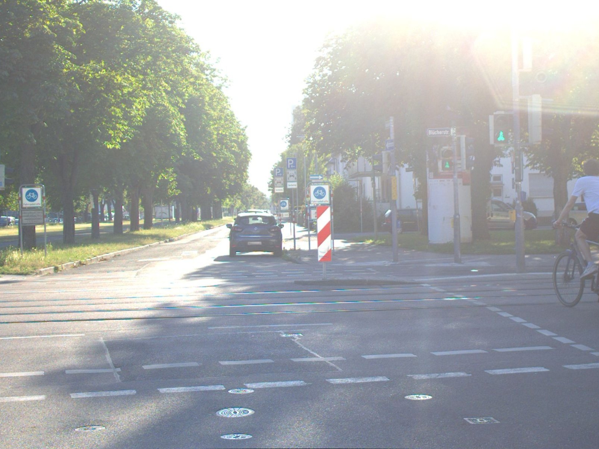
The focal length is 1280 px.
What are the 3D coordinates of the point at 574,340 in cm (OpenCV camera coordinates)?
(284, 119, 1326)

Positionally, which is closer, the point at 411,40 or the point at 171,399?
the point at 171,399

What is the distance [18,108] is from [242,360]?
2876 cm

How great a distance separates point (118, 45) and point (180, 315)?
94.7 feet

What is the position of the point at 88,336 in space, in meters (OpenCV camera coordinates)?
(-2.39, 1.27, 14.60)

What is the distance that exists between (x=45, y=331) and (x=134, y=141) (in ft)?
161

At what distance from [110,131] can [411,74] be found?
14247 mm

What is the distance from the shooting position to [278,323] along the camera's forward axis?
1543 cm

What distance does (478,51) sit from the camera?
36.1 m

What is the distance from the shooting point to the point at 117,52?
44.4 meters

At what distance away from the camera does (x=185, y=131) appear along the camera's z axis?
70020 millimetres

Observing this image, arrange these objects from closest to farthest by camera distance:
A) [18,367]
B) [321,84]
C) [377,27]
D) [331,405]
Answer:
[331,405]
[18,367]
[377,27]
[321,84]

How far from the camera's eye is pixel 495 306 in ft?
55.9

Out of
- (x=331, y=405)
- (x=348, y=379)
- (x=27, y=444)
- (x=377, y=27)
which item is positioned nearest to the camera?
(x=27, y=444)

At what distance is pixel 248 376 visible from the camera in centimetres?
1126

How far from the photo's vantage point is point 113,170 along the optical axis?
71523mm

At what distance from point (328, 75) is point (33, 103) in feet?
67.7

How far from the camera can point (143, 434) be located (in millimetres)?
8669

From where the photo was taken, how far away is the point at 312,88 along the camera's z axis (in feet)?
176

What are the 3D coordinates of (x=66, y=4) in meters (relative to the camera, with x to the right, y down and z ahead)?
(-8.31, -7.80, 45.76)

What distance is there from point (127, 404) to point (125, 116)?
1778 inches

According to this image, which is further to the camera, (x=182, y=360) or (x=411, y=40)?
(x=411, y=40)

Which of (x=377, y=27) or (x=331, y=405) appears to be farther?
(x=377, y=27)
